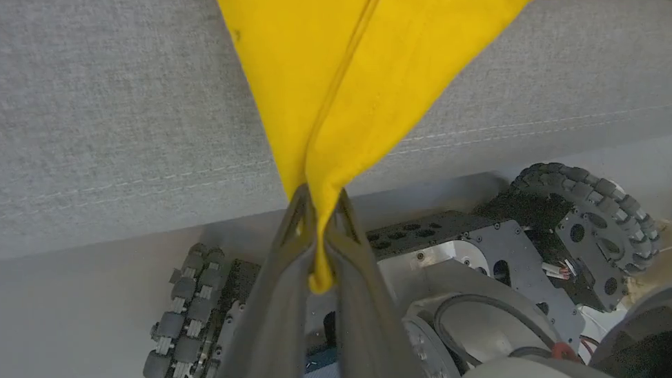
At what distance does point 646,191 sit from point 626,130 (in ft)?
2.206

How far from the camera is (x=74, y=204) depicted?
0.137 meters

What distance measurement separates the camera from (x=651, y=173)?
2.432ft

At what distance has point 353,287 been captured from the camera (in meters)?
0.073

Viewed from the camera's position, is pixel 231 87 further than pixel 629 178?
No

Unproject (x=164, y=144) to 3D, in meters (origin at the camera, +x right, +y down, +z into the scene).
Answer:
(-0.073, -0.019, 0.135)

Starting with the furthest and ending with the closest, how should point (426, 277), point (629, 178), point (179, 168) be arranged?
point (629, 178)
point (426, 277)
point (179, 168)

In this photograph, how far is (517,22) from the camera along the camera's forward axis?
165mm

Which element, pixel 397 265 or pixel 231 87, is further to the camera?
pixel 397 265

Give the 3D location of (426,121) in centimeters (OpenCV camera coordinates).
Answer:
(4.6, -3.5, 17.5)

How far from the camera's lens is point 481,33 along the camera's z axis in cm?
14.8

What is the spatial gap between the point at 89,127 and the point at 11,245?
80mm

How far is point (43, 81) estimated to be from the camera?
0.111m

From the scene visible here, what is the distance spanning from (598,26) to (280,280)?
220 mm

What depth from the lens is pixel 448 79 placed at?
147mm

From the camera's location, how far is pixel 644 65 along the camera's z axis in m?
0.208

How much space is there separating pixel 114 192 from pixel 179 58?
2.59 inches
